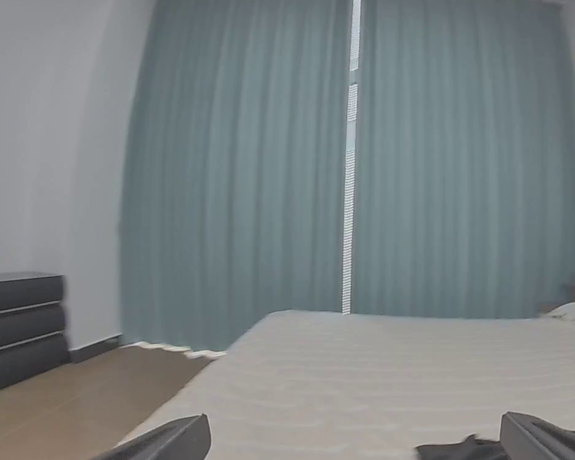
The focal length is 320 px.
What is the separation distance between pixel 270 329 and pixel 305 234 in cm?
84.5

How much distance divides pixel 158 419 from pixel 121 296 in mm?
2004

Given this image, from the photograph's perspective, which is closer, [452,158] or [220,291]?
[452,158]

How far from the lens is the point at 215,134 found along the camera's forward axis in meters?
2.165

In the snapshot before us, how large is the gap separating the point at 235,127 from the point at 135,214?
0.925 m

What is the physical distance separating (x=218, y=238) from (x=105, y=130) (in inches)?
43.08

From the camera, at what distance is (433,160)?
1858mm

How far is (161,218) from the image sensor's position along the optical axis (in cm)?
219.5

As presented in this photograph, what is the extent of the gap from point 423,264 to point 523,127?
1195 mm

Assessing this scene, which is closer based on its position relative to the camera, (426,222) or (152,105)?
(426,222)

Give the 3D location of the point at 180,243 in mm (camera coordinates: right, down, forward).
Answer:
(-727, 82, 2157)

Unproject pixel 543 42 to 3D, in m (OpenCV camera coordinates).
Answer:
(1.834, -1.506, 1.744)

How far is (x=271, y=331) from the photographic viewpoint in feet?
3.948

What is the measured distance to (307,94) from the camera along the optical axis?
205.7cm

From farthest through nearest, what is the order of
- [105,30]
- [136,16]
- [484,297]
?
[136,16]
[105,30]
[484,297]

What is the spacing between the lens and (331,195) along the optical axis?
6.457ft

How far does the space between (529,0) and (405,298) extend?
2.592 m

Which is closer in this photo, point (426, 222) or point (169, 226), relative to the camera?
point (426, 222)

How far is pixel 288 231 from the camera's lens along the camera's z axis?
201.2 cm

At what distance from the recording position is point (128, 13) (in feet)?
6.874

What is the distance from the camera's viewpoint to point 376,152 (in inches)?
76.07

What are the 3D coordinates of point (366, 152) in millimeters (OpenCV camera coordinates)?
(482, -496, 1944)

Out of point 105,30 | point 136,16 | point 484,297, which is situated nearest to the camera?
point 484,297
